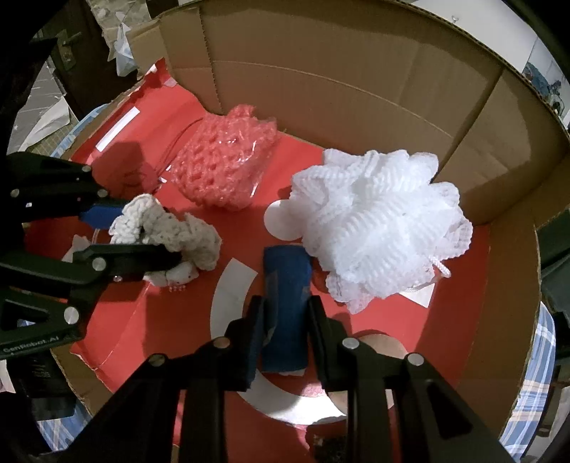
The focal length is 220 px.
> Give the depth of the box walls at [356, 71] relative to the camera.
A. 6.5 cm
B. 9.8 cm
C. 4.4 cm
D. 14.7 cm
B. 9.8 cm
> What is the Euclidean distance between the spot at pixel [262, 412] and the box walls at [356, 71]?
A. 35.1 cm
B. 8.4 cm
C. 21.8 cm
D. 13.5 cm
C. 21.8 cm
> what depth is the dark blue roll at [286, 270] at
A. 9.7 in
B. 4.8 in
B. 4.8 in
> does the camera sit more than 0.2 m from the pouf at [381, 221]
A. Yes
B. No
B. No
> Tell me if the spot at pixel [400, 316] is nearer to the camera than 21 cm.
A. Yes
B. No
A. Yes
